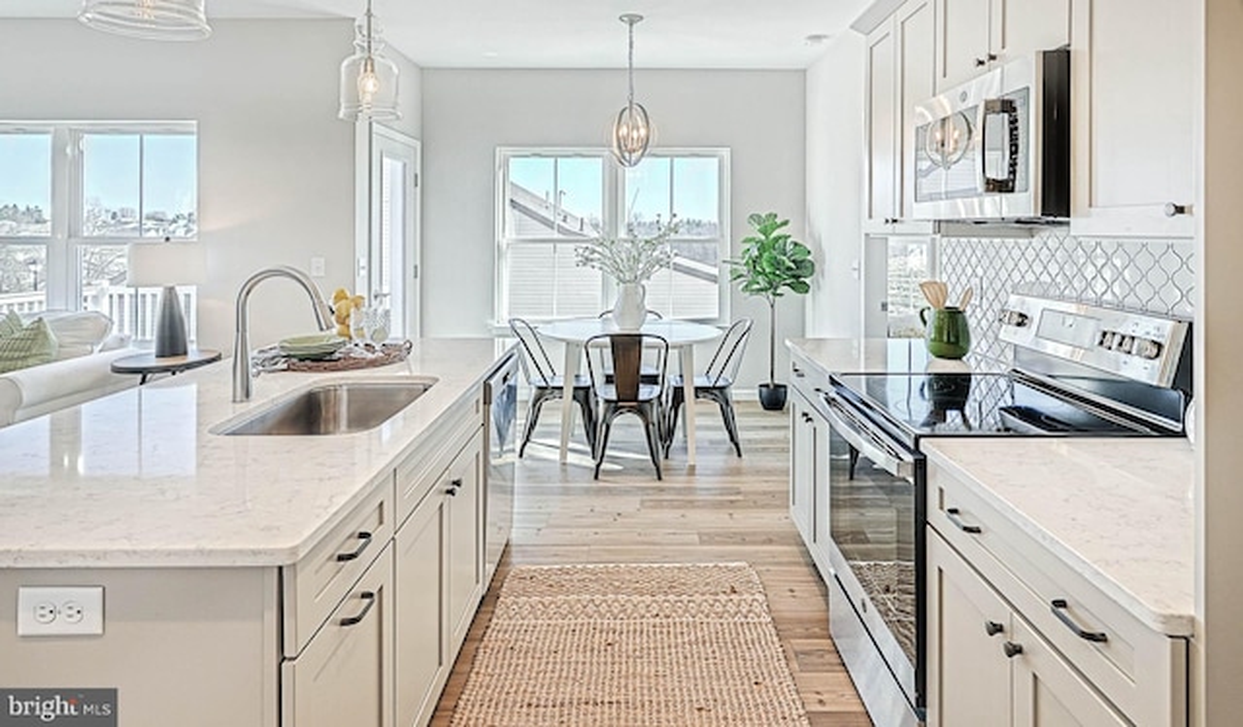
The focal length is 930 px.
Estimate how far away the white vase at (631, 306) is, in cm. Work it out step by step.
Edges: (629, 282), (629, 332)
Actual size: about 30.7 cm
Size in the image = 332 - 282 = 50 px
Distance = focal length * actual size / size in the image = 930 * 30.7 / 50 = 571.0 cm
